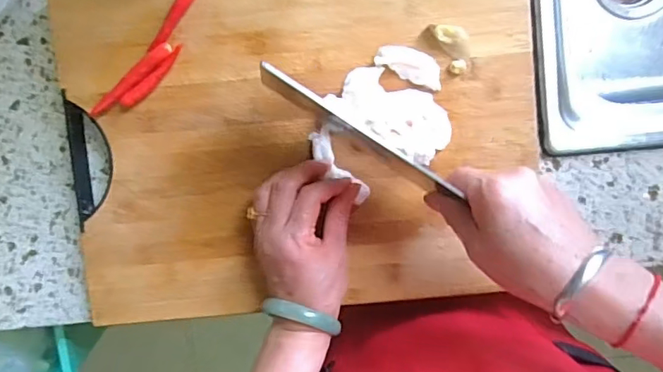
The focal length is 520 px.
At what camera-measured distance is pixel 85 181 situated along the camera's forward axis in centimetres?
46.5

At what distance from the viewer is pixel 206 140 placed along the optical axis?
44.1cm

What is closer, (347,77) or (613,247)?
(347,77)

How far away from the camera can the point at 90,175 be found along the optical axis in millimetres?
468

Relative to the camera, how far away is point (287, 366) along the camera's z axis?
39.1 cm

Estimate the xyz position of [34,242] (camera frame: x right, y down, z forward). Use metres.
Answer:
(-0.274, 0.052, 0.479)

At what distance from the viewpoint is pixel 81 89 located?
0.44 m

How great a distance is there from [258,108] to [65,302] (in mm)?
259

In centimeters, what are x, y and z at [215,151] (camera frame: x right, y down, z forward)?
(-9.9, -3.0, 44.3)

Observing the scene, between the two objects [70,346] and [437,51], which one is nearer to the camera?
[437,51]

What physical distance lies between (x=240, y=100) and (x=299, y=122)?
53 millimetres

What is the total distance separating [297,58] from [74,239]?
26.3 centimetres

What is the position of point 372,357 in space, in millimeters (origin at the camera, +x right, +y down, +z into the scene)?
(35, 148, 447)

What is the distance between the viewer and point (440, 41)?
0.42 metres

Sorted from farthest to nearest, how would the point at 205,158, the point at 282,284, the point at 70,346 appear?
the point at 70,346, the point at 205,158, the point at 282,284

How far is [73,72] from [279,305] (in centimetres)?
26.0

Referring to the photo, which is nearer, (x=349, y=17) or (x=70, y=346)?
(x=349, y=17)

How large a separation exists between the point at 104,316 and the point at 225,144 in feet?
0.63

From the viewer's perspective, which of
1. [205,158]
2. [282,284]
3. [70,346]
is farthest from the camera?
[70,346]

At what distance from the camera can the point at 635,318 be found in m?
0.28

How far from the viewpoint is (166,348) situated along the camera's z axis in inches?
54.53

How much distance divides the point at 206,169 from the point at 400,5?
214mm

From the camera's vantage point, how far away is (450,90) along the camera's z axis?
43.5cm
